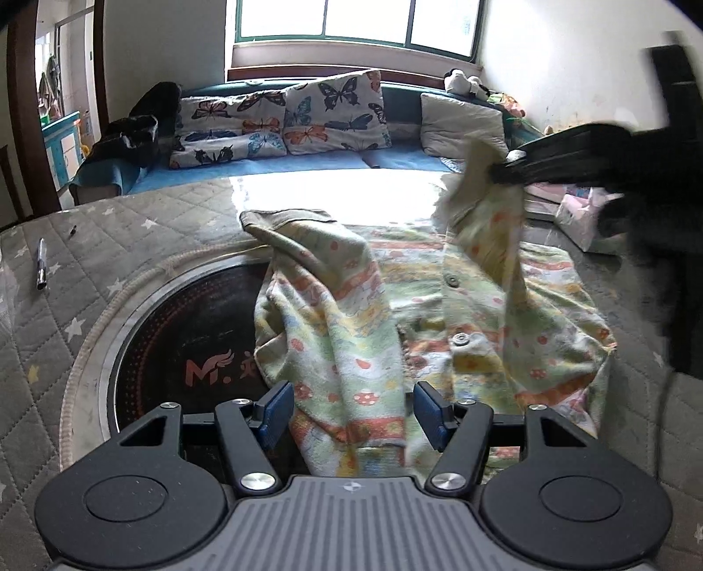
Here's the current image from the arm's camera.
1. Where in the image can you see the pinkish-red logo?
[210, 369]
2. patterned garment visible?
yes
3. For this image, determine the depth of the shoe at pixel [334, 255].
not visible
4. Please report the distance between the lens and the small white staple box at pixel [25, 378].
no small white staple box visible
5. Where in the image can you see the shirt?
[440, 308]
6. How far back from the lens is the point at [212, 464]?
~16.0 cm
